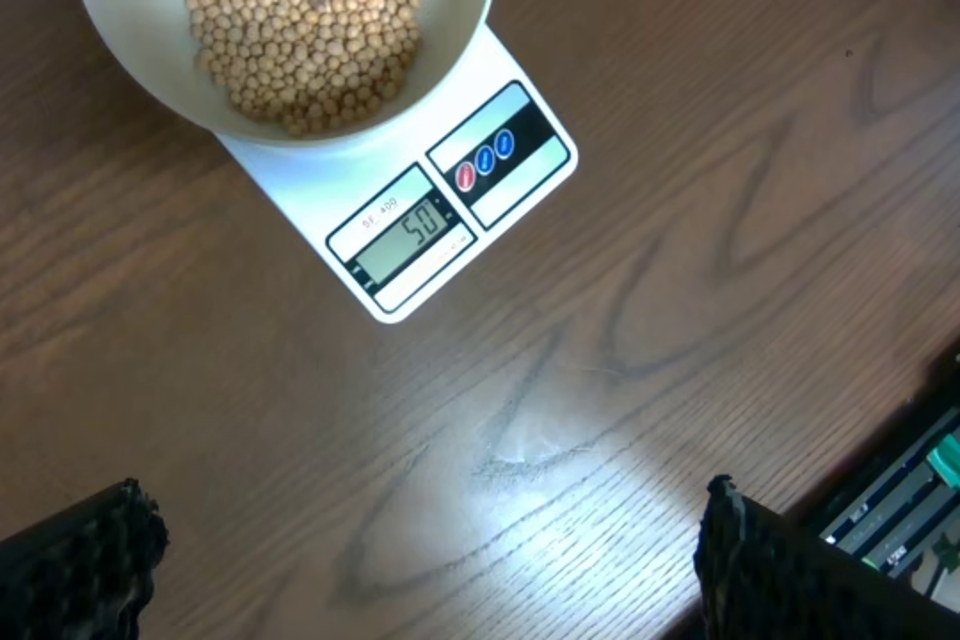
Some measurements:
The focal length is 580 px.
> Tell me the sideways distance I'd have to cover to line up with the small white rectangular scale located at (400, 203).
18 millimetres to the left.
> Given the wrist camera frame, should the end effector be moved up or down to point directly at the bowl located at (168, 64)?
Up.
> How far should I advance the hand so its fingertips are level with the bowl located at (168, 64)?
Around 208 millimetres.
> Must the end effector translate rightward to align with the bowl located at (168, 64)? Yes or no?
No.
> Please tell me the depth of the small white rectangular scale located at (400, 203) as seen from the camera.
Around 317 millimetres.
